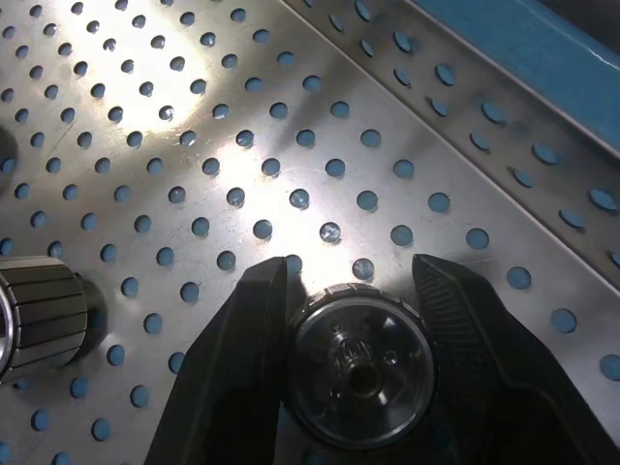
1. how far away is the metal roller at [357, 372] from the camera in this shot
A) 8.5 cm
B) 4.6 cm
A)
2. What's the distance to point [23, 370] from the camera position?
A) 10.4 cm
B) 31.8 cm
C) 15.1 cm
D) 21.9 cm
A)
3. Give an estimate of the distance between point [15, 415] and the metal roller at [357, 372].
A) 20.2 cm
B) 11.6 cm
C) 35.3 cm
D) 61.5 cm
B)
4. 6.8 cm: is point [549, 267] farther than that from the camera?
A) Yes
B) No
A)
